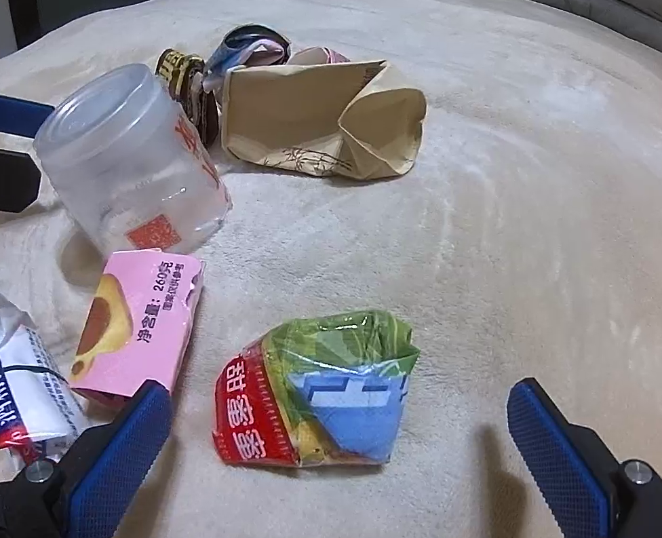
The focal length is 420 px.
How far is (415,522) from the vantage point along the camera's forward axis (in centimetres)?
11.1

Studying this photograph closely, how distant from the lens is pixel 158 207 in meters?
0.158

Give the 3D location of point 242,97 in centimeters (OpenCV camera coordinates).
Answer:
(-4.2, -8.1, 18.3)

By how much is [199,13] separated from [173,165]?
0.408m

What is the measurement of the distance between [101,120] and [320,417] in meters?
0.129

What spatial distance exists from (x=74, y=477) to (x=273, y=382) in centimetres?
6.8

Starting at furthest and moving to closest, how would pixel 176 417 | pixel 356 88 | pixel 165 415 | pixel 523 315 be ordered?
1. pixel 356 88
2. pixel 523 315
3. pixel 176 417
4. pixel 165 415

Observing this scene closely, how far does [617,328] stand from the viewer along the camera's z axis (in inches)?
6.25

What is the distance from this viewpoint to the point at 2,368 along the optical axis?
103mm

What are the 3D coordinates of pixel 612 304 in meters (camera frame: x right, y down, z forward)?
(0.135, 0.017, 0.167)

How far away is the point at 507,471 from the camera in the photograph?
0.390 ft

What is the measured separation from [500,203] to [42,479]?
209mm

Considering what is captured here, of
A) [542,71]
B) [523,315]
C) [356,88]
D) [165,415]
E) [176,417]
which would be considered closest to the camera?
[165,415]

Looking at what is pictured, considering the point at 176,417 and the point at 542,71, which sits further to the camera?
the point at 542,71

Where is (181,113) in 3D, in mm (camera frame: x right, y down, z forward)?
(-63, -65, 159)

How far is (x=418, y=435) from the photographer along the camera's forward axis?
13.1 centimetres

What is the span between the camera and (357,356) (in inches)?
4.97

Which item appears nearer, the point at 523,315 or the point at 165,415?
the point at 165,415

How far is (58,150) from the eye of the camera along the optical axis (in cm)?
13.0

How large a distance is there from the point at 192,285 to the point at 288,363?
0.050 meters

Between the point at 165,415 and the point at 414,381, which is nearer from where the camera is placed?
the point at 165,415

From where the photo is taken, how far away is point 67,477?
6.6 centimetres

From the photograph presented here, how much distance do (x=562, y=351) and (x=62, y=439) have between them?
0.600 ft
